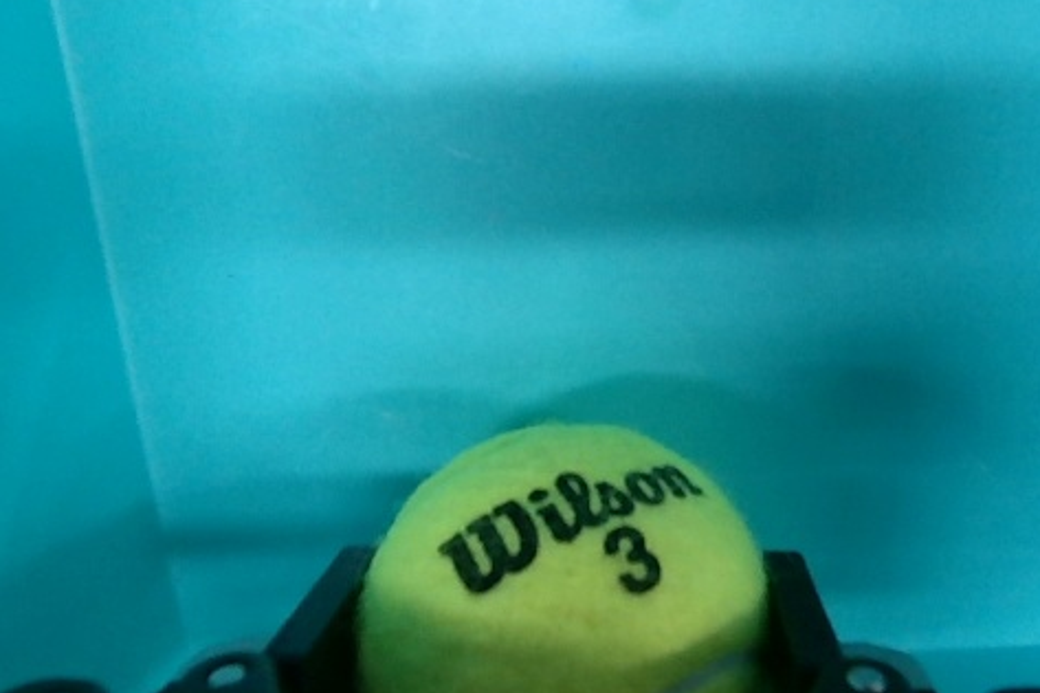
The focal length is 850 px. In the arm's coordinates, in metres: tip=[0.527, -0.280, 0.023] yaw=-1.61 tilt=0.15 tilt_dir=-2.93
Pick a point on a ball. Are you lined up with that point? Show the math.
Ball: pixel (563, 617)
Going straight down, the gripper lands at: (579, 524)
Offset right in the image ≈ 0.000 m
Offset up in the image ≈ 0.026 m, after correcting for the viewing angle (in raw pixels, the point is below the landing spot)
Image right, in the arm's axes = (cos(yaw), sin(yaw)) = (cos(-1.61), sin(-1.61)) = (-0.039, -0.999)
Image up, in the arm's axes = (-sin(yaw), cos(yaw)) = (0.999, -0.039)
Move = offset right × image right + offset up × image up = 0.000 × (-0.039, -0.999) + 0.026 × (0.999, -0.039) = (0.026, -0.001) m
Target = tip + move = (0.527, -0.280) + (0.026, -0.001) = (0.553, -0.281) m
Length of the move = √(0.026² + (-0.001)²) = 0.026 m
Lined up (within 0.02 m)? 0.026 ≥ 0.02, so no
